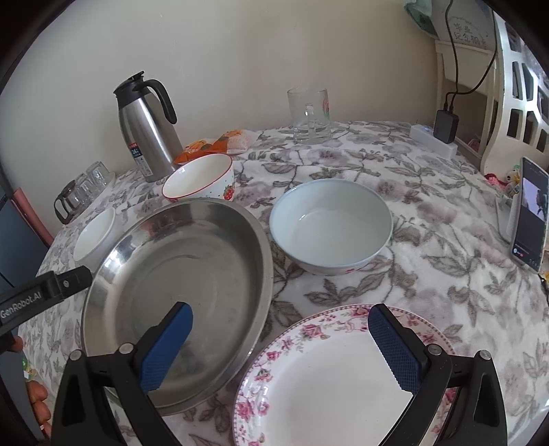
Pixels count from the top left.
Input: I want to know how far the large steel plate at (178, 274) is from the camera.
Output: about 21.1 cm
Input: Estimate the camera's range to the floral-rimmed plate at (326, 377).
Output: about 14.4 cm
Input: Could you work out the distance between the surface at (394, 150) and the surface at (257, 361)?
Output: about 42.2 cm
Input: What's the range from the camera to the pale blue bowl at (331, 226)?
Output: about 22.1 cm
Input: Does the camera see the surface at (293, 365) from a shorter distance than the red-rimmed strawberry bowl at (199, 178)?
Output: yes
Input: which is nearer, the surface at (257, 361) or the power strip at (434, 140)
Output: the surface at (257, 361)
